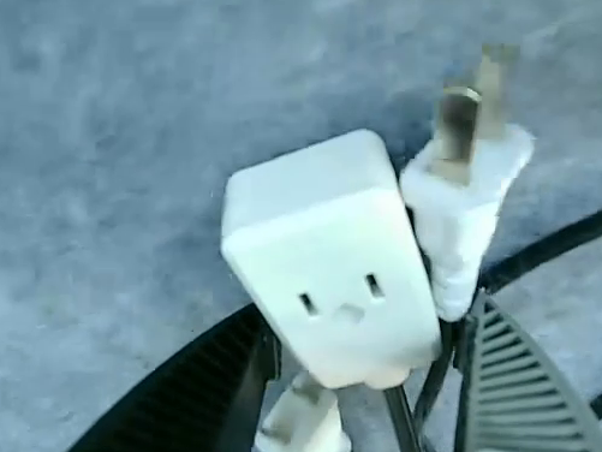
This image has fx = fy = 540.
Tell me the distance from the camera to the white outlet socket near <327, 254>.
Answer:
about 10.1 cm
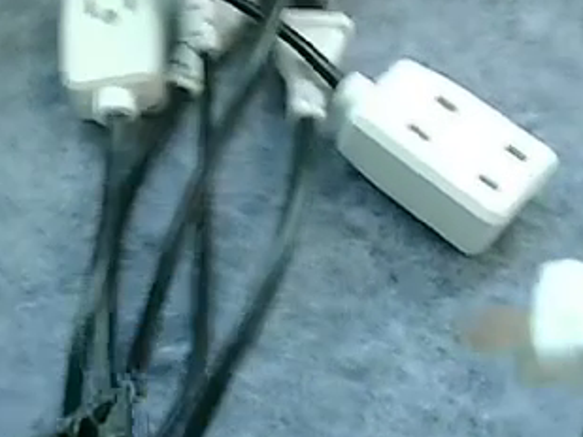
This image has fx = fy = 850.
Tell me the distance from the camera to the triple block near <446, 151>.
Answer:
about 21.6 cm
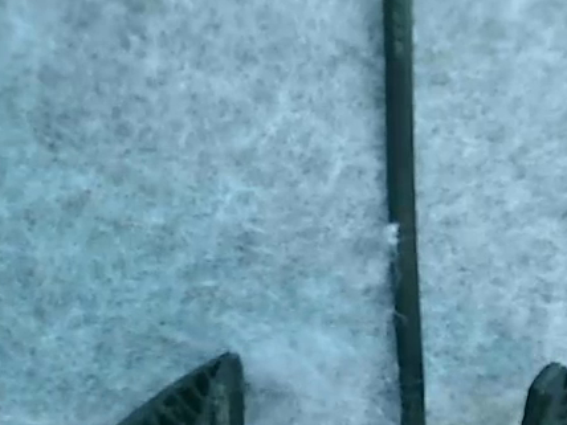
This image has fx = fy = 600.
Tell me the distance from the camera to the spot at <514, 94>.
Answer:
about 11.8 cm
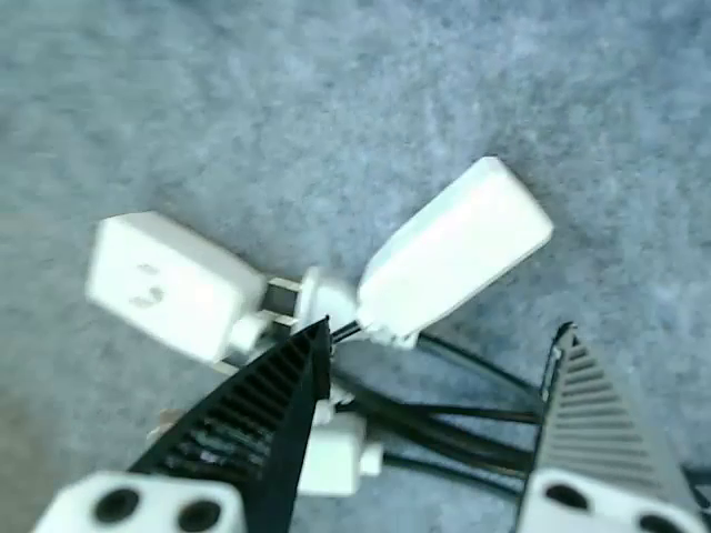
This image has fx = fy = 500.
Tell me the distance from the camera to the plug near <456, 250>.
Answer:
about 12.7 cm
